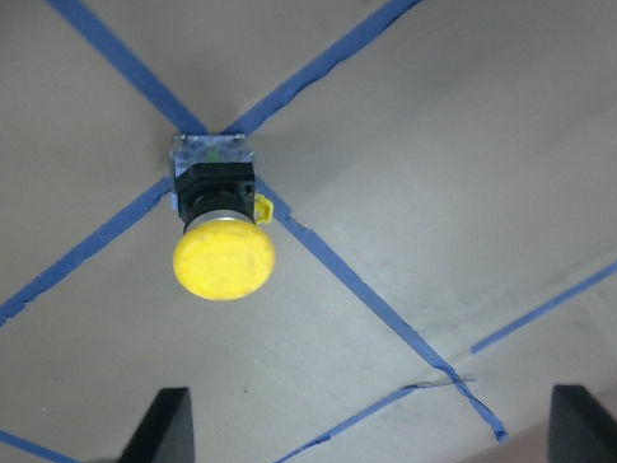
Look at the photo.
Q: distance between the surface at (x=550, y=241) and the surface at (x=83, y=447)?
=> 13.2 inches
Estimate the real-world distance between the surface at (x=18, y=401) and the surface at (x=209, y=412).
=> 4.6 inches
Guess how far the surface at (x=587, y=131) is from the lens.
=> 12.4 inches
Estimate the true distance between the surface at (x=536, y=160) and the surface at (x=587, y=131).
=> 1.2 inches
what is distance of the surface at (x=209, y=412) to the camera
=> 15.9 inches
How far back from the lens is the surface at (x=83, y=447)?
=> 15.8 inches
Is the surface at (x=18, y=401) out past 33 inches from the camera?
=> No
